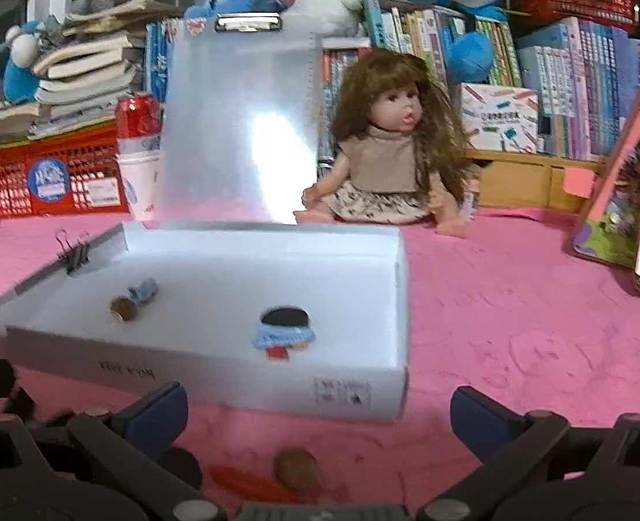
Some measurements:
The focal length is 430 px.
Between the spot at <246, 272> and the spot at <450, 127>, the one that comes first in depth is the spot at <246, 272>.
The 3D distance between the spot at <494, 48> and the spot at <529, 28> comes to 4.9 inches.
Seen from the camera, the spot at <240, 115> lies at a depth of 23.0 inches.
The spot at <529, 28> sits 23.8 inches from the camera.
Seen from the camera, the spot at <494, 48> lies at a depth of 22.5 inches.
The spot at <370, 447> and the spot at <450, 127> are 17.5 inches apart.
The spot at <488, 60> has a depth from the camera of 21.5 inches.
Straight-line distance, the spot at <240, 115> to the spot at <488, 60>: 14.5 inches.
